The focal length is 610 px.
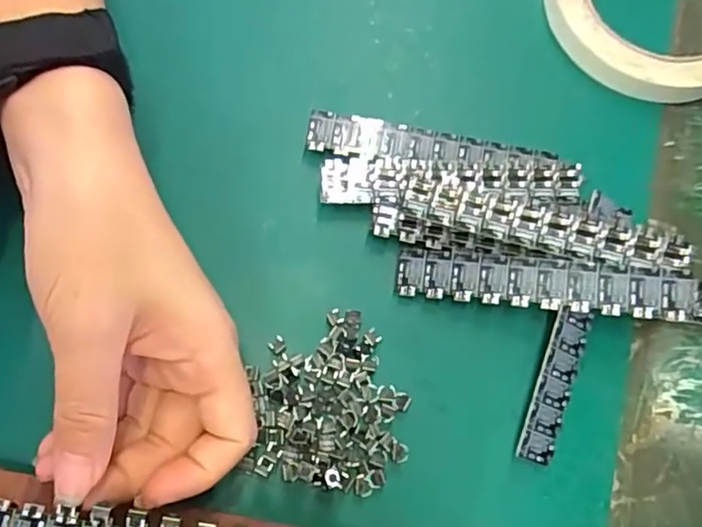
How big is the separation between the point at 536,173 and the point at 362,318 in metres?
0.10

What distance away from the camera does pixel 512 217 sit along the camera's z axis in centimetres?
25.0

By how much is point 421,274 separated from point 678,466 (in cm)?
12.7

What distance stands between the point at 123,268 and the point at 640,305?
0.609 feet

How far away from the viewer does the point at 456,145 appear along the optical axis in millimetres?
273

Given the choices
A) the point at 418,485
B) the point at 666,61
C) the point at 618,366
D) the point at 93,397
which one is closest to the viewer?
the point at 93,397

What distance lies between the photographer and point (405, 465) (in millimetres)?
233

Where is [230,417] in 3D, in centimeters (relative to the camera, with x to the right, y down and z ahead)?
(-4.1, 5.3, 20.3)

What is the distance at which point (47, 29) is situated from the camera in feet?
0.69

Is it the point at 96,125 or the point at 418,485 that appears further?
the point at 418,485

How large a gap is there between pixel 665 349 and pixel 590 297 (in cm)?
5.0

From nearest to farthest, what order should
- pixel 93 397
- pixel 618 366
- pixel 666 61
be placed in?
pixel 93 397 → pixel 618 366 → pixel 666 61

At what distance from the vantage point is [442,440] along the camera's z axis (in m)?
0.23

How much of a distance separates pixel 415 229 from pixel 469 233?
0.071ft

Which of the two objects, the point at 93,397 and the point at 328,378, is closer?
the point at 93,397

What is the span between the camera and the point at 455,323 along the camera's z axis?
0.810ft

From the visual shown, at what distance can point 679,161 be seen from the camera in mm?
292

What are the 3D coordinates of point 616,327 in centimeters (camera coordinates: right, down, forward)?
(10.9, 2.7, 26.0)

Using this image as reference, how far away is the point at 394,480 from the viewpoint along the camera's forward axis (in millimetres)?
231

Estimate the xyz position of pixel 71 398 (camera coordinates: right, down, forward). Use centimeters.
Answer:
(-8.5, 4.1, 17.9)

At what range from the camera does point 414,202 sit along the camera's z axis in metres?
0.26

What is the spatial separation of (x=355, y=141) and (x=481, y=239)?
0.226ft

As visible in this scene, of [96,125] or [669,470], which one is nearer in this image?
[96,125]
